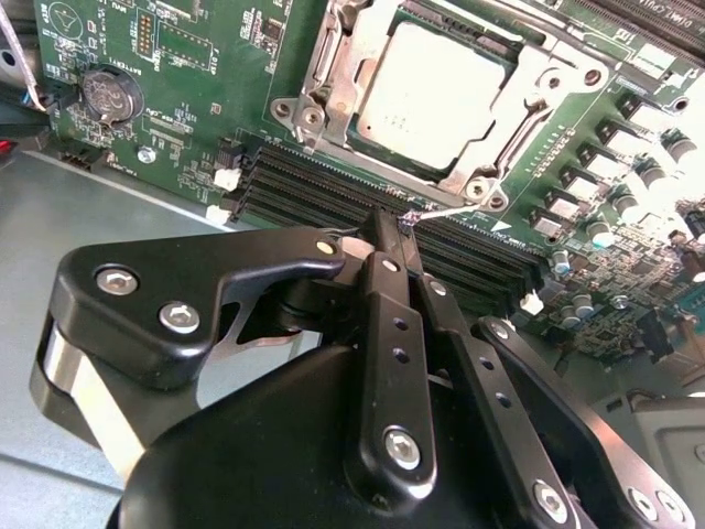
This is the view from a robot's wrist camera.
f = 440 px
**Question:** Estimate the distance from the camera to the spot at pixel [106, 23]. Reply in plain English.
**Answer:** The spot at pixel [106, 23] sits about 157 mm away.

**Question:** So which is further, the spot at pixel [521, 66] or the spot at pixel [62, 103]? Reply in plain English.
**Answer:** Farther: the spot at pixel [62, 103]

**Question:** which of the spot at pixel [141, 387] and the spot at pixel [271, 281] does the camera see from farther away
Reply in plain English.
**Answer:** the spot at pixel [271, 281]

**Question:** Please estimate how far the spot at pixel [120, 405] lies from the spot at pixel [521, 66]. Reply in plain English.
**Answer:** approx 142 mm

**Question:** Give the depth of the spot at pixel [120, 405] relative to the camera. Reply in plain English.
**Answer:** Its depth is about 65 mm.

